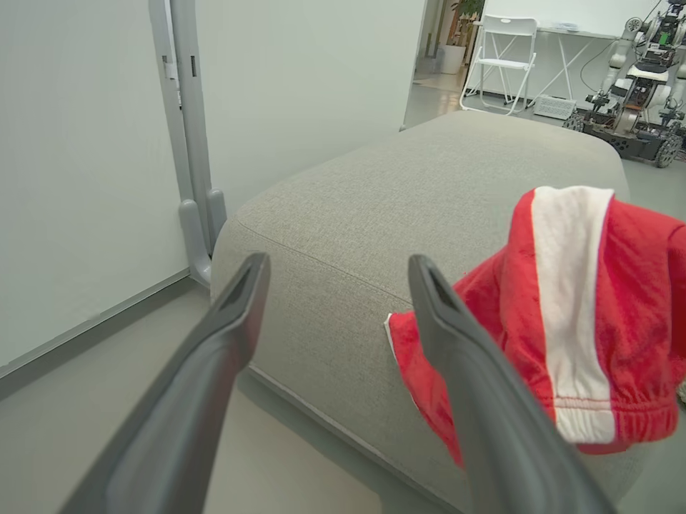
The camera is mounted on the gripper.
the chair near column 501, row 63/the spot at pixel column 116, row 233 closer to camera: spot at pixel column 116, row 233
proximity winner the spot at pixel column 453, row 159 vs the spot at pixel column 614, row 33: spot at pixel column 453, row 159
camera depth of the spot at pixel column 567, row 38 (m): 2.32
range to the spot at pixel column 685, row 79 (m): 1.70
the spot at pixel column 393, row 399/the spot at pixel column 356, row 143 closer to camera: spot at pixel column 393, row 399
measured distance the spot at pixel column 614, row 33 to the chair near column 501, row 63 (m): 0.68
real distance the spot at pixel column 453, row 159 to the spot at pixel column 356, row 143 (m): 0.60
